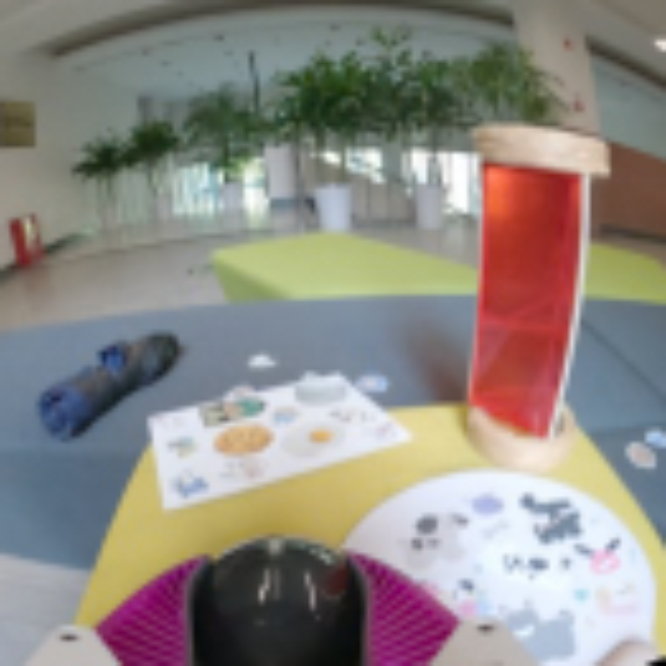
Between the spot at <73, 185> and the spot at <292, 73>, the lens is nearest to the spot at <292, 73>.
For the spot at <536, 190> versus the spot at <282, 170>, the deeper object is the spot at <282, 170>.
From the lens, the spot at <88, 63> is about 5.1 m away.
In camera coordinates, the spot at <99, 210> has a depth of 5.9 m.
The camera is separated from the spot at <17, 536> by 0.6 m.
